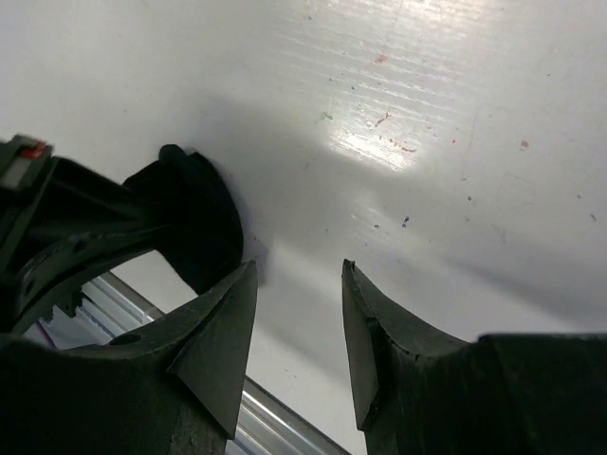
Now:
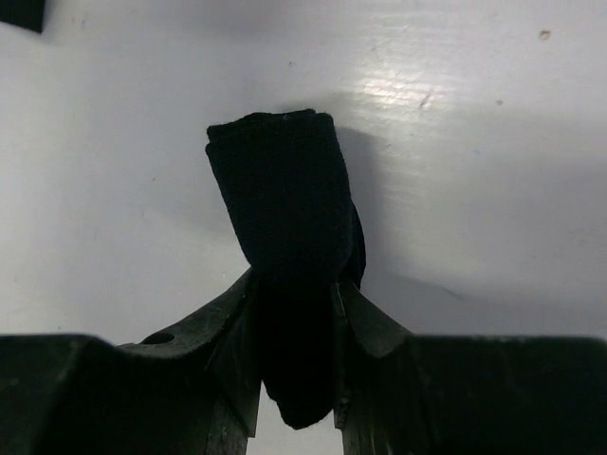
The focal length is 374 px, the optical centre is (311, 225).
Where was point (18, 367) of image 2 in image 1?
on the gripper
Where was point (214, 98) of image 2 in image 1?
out of view
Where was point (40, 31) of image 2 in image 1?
out of view
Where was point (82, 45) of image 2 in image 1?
out of view
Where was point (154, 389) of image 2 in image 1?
on the gripper
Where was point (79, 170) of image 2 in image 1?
[25, 20]
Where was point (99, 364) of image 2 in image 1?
on the gripper
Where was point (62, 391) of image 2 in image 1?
on the gripper
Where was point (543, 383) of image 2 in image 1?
on the gripper
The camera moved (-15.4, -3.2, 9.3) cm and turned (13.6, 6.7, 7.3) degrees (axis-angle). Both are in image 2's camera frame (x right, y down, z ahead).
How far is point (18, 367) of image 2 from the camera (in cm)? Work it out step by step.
In image 1: it moves with the camera, so can't triangulate
Depth ≈ 3.3 cm
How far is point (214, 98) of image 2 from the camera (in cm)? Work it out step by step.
In image 1: out of view, so can't triangulate
Depth ≈ 16.5 cm
